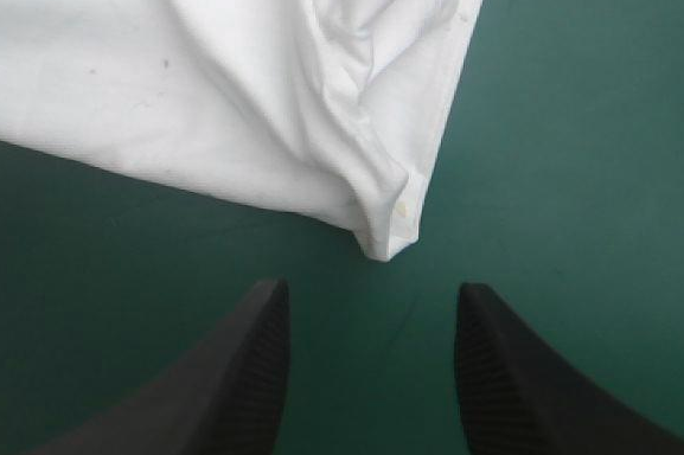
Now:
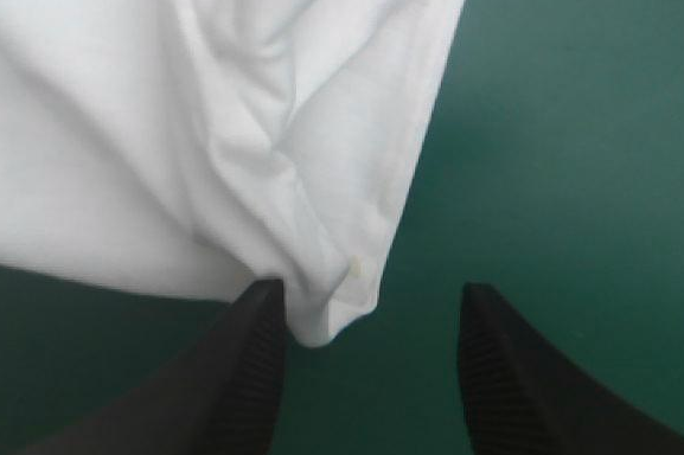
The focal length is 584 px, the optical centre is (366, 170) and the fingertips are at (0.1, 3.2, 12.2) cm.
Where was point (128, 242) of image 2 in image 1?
[263, 172]
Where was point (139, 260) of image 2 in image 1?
[270, 183]
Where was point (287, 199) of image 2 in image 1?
[367, 133]
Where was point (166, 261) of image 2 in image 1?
[287, 183]
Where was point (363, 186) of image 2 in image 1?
[405, 153]
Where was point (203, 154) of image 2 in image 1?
[318, 97]
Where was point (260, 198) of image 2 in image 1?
[352, 127]
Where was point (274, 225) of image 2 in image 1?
[361, 144]
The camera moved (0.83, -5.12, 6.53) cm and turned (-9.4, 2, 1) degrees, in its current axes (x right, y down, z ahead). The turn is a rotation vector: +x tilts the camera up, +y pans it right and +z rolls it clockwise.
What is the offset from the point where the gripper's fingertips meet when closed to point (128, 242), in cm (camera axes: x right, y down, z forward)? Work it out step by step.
In image 1: (263, 172)
Lens distortion: small
With the camera's turn undone = (263, 172) rotated by (9.4, -2, -1) degrees = (240, 77)
Parallax in y = 77 - 242 = -165 px
Pixels from centre = 77 - 170 = -93 px
Depth = (focal length * move down - pixels from centre * move ahead) / parallax = (584 * (-5.12) - (-93) * 6.53) / (-165) = (-2990.08 - (-607.29)) / (-165) = -2382.79 / (-165) = 14.4 cm
Right of the camera = (x - centre x) * depth / focal length = (128 - 366) * 14.4 / 584 = -5.9 cm
Down from the camera = (y - centre y) * depth / focal length = (242 - 170) * 14.4 / 584 = 1.8 cm
From the fingertips = (right, down, depth) - fingertips = (-5.9, 1.8, 14.4) - (0.1, 3.2, 12.2) = (-6.0, -1.4, 2.2) cm
Would the fingertips close on that exact spot? no
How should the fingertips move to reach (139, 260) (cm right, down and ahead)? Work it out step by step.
In image 1: (270, 183)
Lens distortion: small
With the camera's turn undone = (270, 183) rotated by (9.4, -2, -1) degrees = (247, 88)
Parallax in y = 88 - 260 = -172 px
Pixels from centre = 88 - 170 = -82 px
Depth = (focal length * move down - pixels from centre * move ahead) / parallax = (584 * (-5.12) - (-82) * 6.53) / (-172) = (-2990.08 - (-535.46)) / (-172) = -2454.62 / (-172) = 14.3 cm
Right of the camera = (x - centre x) * depth / focal length = (139 - 366) * 14.3 / 584 = -5.6 cm
Down from the camera = (y - centre y) * depth / focal length = (260 - 170) * 14.3 / 584 = 2.2 cm
From the fingertips = (right, down, depth) - fingertips = (-5.6, 2.2, 14.3) - (0.1, 3.2, 12.2) = (-5.7, -1.0, 2.1) cm
Would the fingertips close on that exact spot? no
